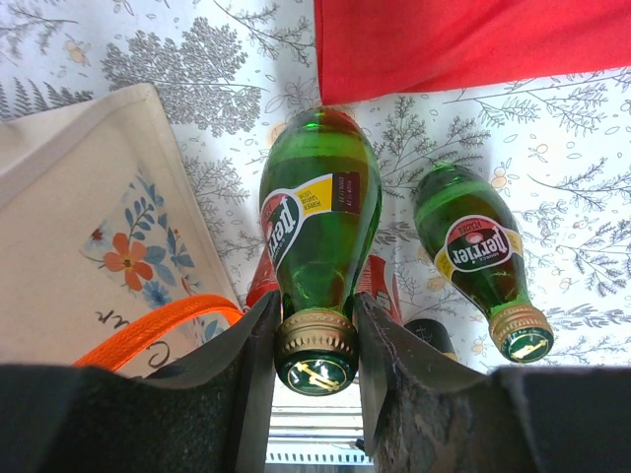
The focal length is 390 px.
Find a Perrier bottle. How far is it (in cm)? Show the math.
Location: (320, 182)
Opposite edges: (269, 252), (367, 252)
Size in the image = 367 - 269 = 98 px
Actual size ≈ 4.1 cm
Depth = focal length * actual size / size in the image = 390 * 4.1 / 98 = 16.3 cm
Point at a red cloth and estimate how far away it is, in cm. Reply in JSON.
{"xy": [380, 46], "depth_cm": 28.2}
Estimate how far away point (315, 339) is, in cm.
11.9
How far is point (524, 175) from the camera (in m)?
0.338
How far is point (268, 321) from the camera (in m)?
0.104
